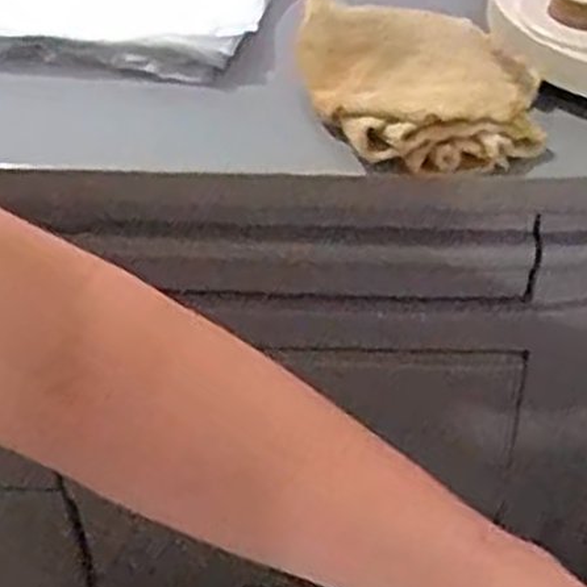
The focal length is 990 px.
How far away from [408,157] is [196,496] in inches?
7.70

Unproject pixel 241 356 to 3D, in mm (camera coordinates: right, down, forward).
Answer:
(-21, 26, 423)

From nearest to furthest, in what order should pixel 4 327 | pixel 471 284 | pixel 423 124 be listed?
pixel 4 327 < pixel 423 124 < pixel 471 284

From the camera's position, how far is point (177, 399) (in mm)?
414

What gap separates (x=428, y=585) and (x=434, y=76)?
259mm

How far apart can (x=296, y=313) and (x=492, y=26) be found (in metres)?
0.204

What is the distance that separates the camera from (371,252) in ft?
1.825

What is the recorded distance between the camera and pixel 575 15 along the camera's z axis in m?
0.536

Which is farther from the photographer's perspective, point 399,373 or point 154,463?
point 399,373

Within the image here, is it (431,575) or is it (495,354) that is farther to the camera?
(495,354)

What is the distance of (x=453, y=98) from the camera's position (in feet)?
1.656

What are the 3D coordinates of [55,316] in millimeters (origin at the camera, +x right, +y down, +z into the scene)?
(-93, 9, 401)

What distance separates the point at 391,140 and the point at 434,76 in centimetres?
5.3

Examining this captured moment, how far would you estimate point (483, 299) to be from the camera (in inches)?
22.55

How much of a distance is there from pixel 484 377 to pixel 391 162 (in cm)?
17.2

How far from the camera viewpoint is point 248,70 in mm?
566

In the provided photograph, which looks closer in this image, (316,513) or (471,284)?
(316,513)

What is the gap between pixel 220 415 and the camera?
0.417m

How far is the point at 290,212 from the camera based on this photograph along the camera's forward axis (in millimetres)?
547

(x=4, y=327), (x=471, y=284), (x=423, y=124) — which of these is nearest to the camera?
(x=4, y=327)

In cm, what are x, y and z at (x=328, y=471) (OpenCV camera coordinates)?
(1.5, 7.3, 41.6)

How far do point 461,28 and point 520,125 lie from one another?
0.257ft

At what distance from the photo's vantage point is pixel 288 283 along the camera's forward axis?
58.5cm
